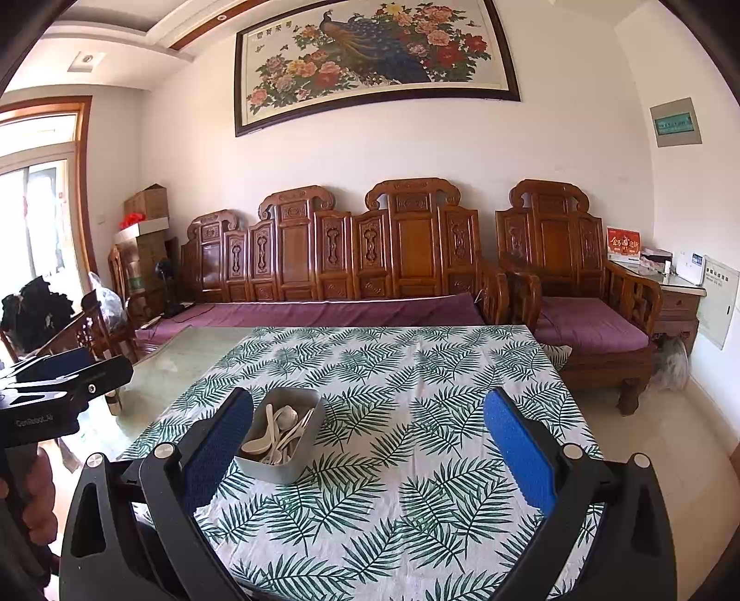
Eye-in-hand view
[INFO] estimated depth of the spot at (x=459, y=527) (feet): 1.0
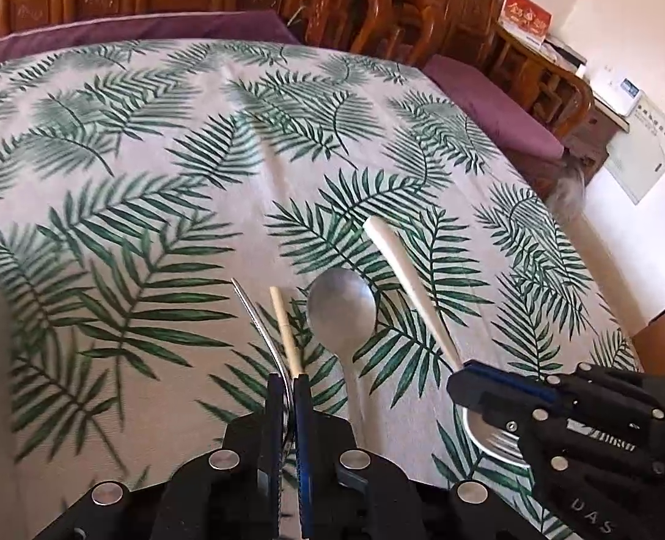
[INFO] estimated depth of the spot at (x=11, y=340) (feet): 0.5
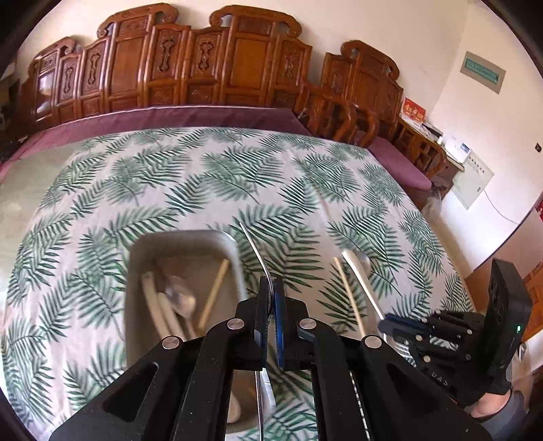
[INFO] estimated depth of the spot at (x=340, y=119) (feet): 2.4
